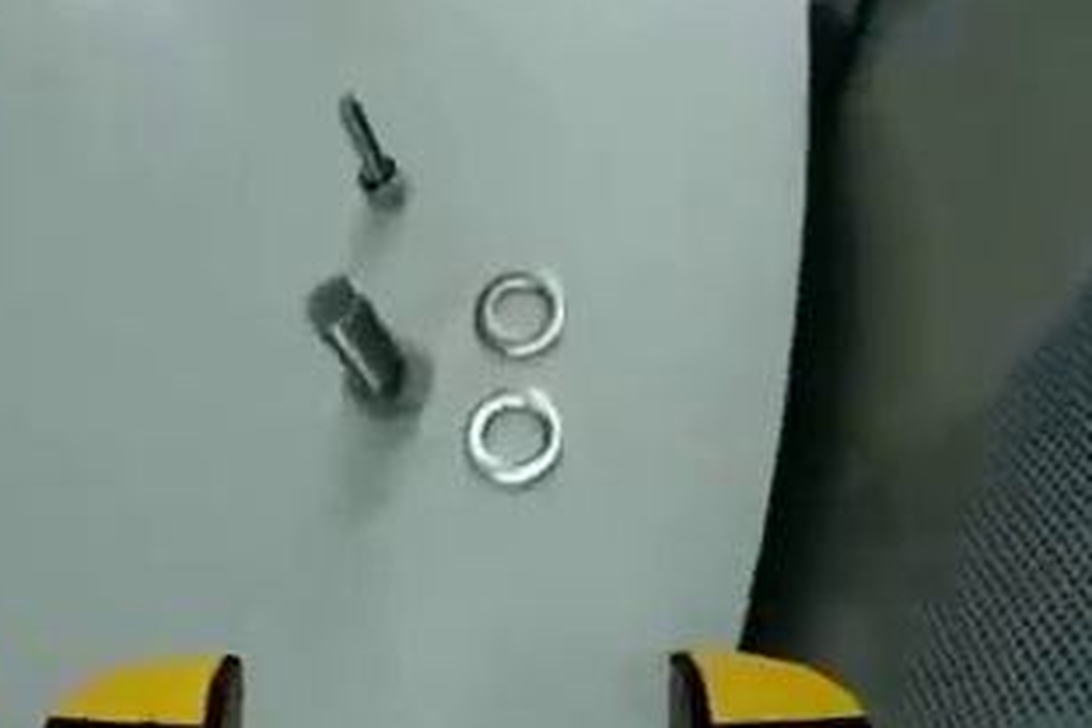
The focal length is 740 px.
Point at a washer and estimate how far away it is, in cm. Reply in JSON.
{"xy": [516, 404], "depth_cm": 27.4}
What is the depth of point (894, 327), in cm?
25.1
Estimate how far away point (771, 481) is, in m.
0.24
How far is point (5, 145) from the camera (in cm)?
42.2
